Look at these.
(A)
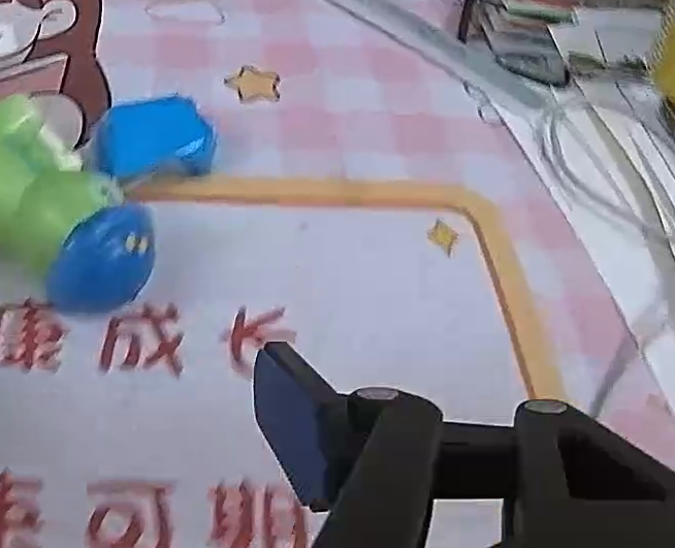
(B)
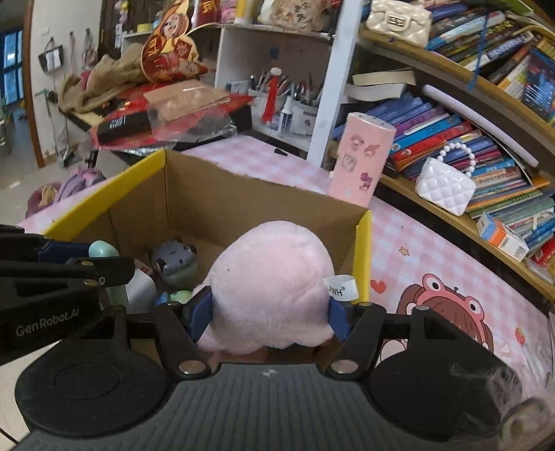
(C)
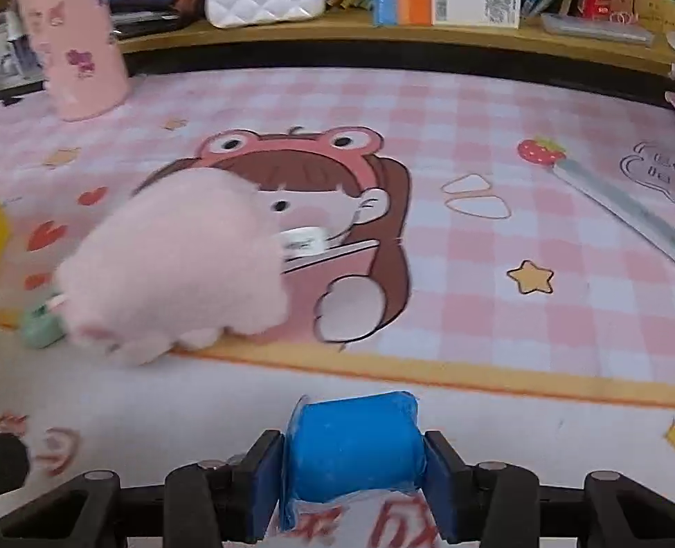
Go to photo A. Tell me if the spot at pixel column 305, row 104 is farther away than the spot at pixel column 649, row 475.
yep
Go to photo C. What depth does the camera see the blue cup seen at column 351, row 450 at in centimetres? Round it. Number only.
13
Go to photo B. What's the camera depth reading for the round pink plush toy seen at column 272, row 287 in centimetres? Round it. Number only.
12
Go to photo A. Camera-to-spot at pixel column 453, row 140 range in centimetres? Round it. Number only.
36
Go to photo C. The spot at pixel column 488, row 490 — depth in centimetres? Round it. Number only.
9
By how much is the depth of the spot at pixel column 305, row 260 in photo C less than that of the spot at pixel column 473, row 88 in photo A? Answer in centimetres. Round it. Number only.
10
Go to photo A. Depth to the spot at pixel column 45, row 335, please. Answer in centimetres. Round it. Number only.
24
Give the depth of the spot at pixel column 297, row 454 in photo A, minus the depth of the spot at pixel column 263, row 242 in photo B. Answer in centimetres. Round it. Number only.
-2
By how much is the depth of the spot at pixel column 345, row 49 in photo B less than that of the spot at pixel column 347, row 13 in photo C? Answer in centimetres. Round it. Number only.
11
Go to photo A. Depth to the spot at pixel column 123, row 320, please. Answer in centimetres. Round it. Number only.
25
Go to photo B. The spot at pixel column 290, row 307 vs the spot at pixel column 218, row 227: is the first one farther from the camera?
nope
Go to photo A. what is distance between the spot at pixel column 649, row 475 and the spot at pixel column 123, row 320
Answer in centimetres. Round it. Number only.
20
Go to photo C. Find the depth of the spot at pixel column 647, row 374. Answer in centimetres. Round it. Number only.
22
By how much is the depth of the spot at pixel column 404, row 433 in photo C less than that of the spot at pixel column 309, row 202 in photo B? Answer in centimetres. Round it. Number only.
13
